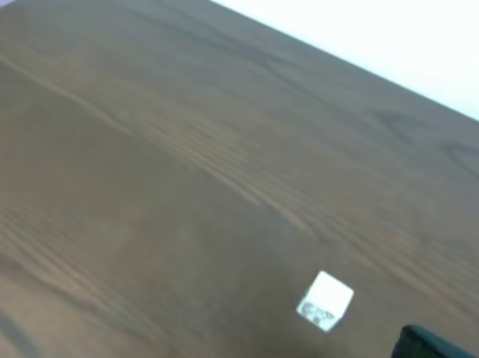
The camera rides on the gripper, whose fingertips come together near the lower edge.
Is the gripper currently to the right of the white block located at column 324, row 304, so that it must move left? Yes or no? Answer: No
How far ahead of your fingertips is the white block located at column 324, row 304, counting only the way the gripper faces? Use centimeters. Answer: About 21.0 cm.
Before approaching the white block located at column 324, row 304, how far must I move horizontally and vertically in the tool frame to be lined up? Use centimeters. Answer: Right: 11.4 cm / down: 16.7 cm.
